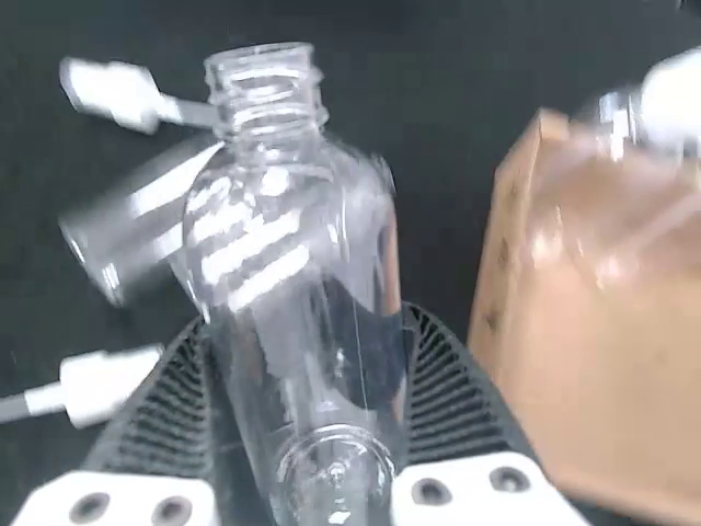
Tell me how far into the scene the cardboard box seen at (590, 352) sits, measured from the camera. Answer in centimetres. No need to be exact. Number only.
26
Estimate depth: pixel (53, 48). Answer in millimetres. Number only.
278
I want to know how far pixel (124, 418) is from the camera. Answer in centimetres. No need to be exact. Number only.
9
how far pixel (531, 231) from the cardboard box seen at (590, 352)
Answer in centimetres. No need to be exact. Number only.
7
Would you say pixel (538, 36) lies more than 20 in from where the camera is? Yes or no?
no
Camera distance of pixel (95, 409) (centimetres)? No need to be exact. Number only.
22
